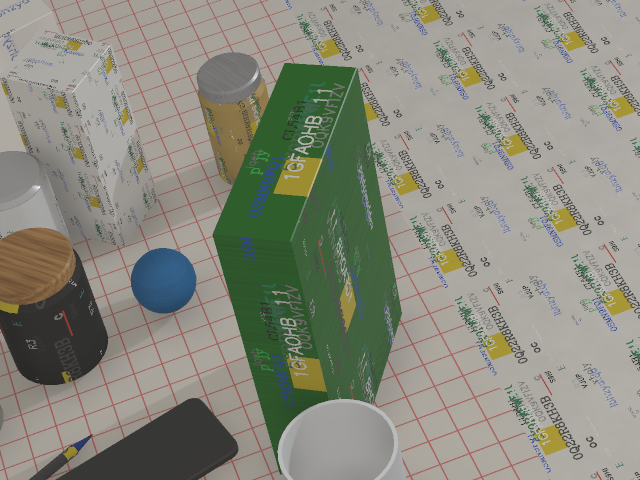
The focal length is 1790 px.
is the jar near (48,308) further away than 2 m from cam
No

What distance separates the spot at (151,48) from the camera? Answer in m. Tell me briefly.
Somewhere near 1.82 m.

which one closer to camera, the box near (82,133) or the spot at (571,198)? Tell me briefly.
Should be the box near (82,133).

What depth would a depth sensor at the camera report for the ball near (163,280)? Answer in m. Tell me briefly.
Estimated at 1.52 m.

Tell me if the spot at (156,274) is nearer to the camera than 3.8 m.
Yes

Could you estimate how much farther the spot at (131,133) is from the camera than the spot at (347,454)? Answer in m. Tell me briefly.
The spot at (131,133) is 0.22 m farther back.

